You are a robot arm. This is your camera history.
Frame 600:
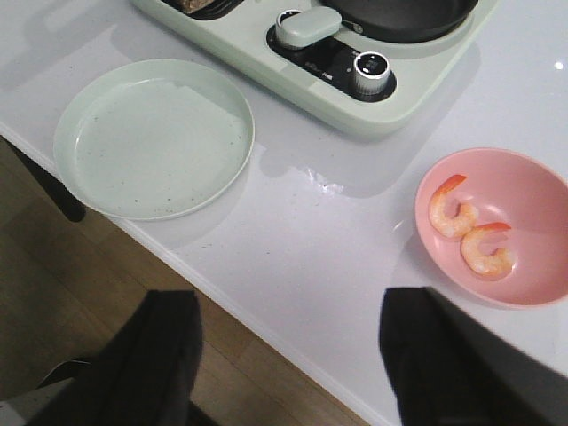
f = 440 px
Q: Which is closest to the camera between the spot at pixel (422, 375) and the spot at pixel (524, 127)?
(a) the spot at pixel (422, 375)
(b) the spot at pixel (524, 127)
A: a
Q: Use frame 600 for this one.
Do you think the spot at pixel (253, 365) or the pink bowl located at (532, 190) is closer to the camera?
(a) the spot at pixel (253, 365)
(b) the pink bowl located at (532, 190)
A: b
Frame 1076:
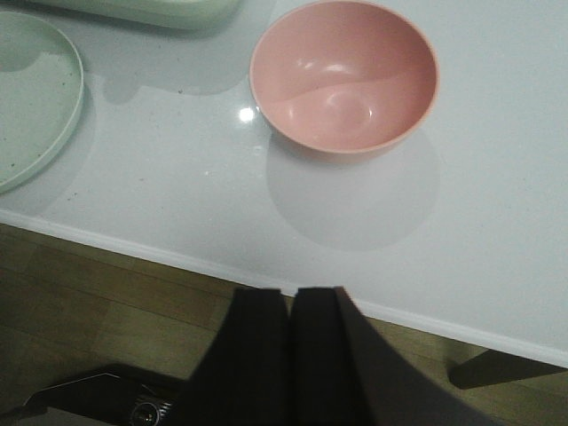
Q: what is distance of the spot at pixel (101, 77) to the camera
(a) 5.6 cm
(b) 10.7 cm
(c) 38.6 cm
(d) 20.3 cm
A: c
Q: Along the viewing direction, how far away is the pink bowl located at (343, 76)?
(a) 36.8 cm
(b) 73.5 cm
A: a
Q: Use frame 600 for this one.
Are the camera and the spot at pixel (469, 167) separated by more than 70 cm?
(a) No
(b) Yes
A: a
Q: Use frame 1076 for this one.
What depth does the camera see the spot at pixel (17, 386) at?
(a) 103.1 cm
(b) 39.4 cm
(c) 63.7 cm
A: a
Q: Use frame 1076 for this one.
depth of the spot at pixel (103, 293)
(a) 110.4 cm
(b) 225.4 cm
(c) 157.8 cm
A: a
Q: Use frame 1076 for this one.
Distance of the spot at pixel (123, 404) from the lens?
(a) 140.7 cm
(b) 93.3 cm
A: b
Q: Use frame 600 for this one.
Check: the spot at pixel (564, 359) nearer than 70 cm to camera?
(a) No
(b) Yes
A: b
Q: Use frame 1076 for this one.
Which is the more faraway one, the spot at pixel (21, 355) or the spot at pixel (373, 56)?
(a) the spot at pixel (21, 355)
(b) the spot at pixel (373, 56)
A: a
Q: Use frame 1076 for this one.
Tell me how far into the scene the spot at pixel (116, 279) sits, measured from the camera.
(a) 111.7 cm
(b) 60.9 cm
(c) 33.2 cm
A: a
